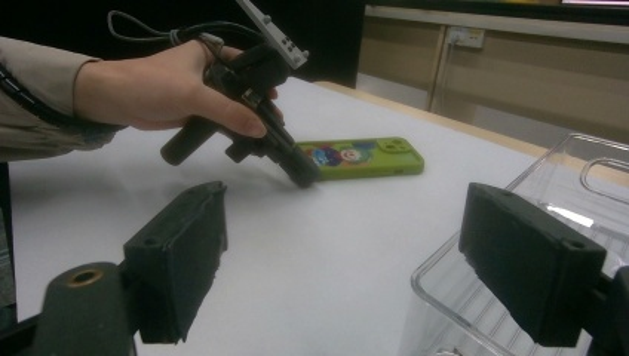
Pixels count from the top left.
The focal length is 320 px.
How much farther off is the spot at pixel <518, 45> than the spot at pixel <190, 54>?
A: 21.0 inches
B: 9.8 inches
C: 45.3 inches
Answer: C: 45.3 inches
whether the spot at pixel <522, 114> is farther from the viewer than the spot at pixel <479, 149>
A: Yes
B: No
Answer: A: Yes
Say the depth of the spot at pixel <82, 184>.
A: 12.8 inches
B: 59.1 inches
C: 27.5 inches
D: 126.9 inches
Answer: A: 12.8 inches
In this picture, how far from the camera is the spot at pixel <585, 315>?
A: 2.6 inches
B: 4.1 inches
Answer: A: 2.6 inches
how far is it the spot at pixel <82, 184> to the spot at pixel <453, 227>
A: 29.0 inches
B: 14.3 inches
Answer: B: 14.3 inches
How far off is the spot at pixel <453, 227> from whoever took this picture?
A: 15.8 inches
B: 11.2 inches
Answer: B: 11.2 inches
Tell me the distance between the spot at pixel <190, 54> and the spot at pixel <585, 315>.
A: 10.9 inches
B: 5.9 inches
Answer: A: 10.9 inches
